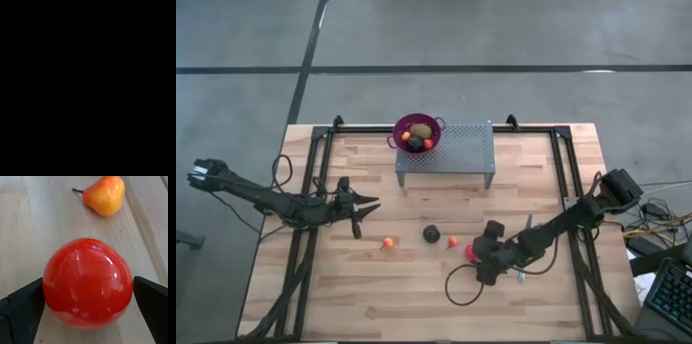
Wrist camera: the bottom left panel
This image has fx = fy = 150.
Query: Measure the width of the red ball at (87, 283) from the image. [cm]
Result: 5.0 centimeters
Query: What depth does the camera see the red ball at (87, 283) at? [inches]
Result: 3.0 inches
